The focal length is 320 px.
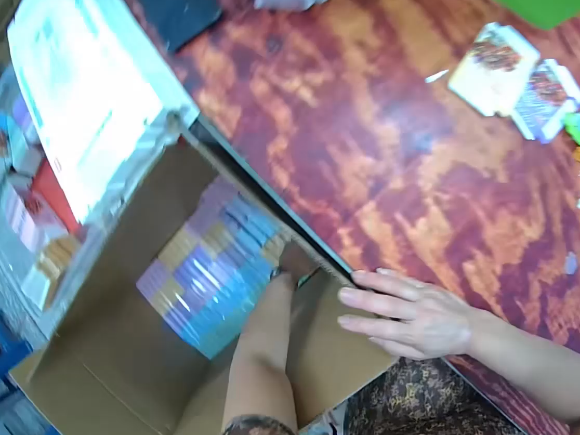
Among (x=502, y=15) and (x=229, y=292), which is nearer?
(x=502, y=15)

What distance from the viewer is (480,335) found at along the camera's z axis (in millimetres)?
279

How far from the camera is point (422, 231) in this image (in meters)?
0.326

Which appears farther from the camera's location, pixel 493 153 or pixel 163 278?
pixel 163 278

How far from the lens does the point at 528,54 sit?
29.5 centimetres

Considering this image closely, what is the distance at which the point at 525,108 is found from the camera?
0.301 metres

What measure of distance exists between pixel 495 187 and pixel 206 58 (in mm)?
370

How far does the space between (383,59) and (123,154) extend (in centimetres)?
29.7

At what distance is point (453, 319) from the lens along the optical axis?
287 mm

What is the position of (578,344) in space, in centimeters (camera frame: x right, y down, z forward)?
(44.9, 20.4, 32.3)

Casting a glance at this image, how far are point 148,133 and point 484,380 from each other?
0.514 m

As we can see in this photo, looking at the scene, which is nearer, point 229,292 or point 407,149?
point 407,149

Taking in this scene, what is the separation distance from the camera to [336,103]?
0.324m

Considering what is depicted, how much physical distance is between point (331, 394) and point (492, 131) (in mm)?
384

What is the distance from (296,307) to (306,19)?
0.500m

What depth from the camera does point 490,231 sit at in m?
0.321

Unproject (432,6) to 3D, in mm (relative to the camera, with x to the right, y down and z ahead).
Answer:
(159, -266, 304)

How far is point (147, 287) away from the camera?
0.896 meters

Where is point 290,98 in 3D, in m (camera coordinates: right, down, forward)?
(-0.003, -0.127, 0.326)

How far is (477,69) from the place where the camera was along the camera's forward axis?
30.2 cm

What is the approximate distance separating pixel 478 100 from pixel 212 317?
0.836 metres
